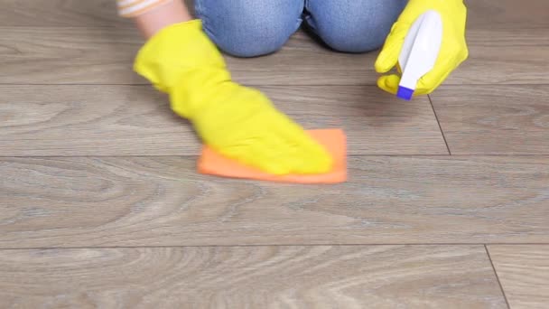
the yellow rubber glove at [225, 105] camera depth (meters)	1.29
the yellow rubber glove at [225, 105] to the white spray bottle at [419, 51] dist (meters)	0.25
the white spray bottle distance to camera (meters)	1.22
